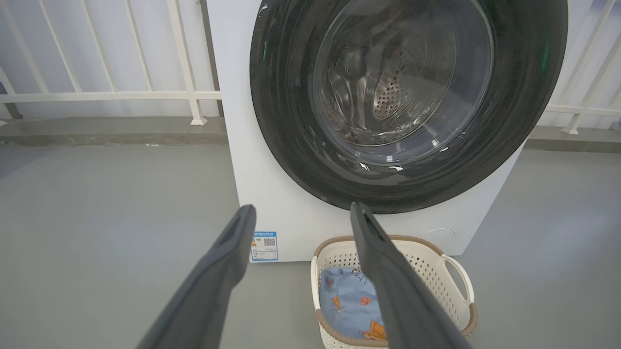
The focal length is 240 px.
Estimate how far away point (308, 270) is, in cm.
60.9
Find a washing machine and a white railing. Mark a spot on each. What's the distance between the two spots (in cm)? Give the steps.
Washing machine: at (386, 92), depth ≈ 44.3 cm
White railing: at (190, 95), depth ≈ 114.0 cm
Gap in the image plane ≈ 74.3 cm
Depth gap = 114.0 - 44.3 = 69.7 cm
Total distance = sqrt(gap in the image plane^2 + depth gap^2) = sqrt(74.3^2 + 69.7^2) = 101.9 cm
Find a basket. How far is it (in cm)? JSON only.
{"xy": [335, 253], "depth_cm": 54.9}
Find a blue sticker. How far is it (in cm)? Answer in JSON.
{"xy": [264, 251], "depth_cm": 58.5}
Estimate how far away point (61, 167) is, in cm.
97.9
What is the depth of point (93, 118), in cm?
125.4
